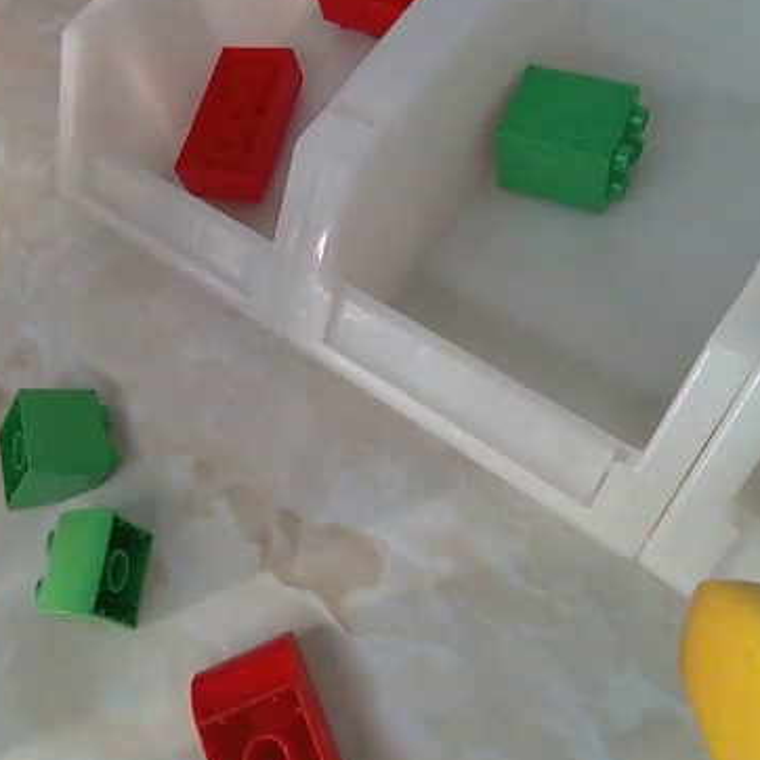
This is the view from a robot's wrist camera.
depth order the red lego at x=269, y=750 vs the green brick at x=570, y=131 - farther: the green brick
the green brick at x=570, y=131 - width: 4.6 cm
